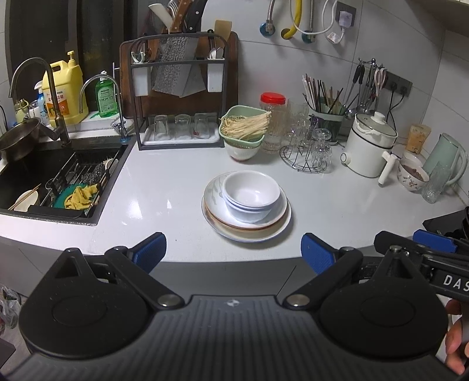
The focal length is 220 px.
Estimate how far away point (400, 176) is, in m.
0.65
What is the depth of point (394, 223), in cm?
50.7
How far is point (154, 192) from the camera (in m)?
0.54
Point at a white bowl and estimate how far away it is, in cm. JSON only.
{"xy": [245, 216], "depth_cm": 43.1}
